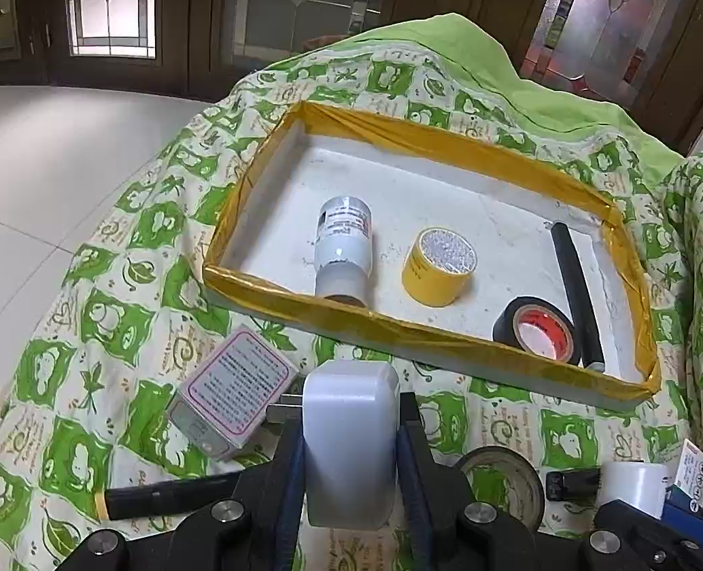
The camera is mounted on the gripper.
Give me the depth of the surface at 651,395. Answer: 21.1 cm
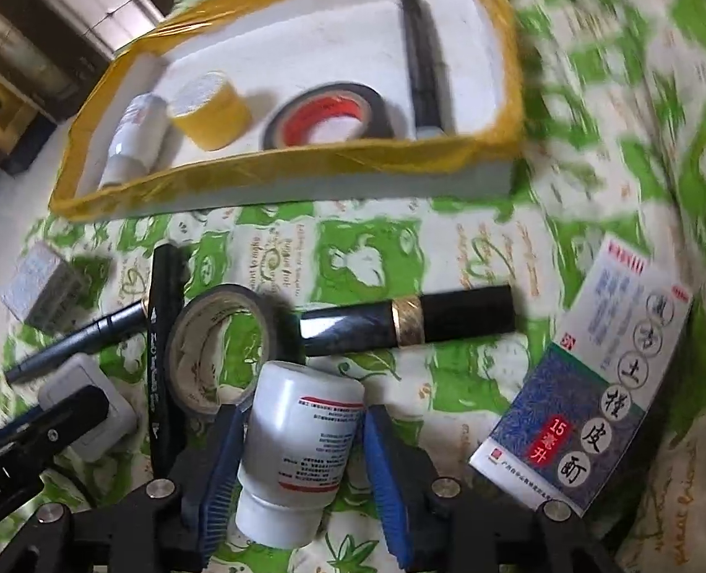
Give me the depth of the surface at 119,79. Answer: 24.9 cm
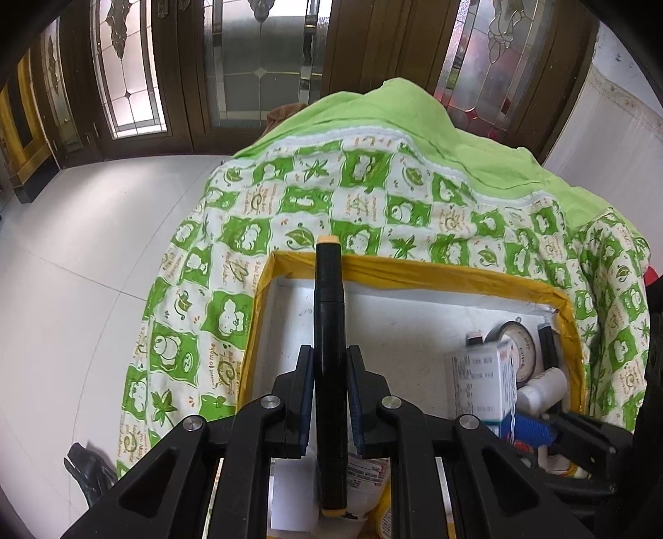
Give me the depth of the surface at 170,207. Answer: 85.8 cm
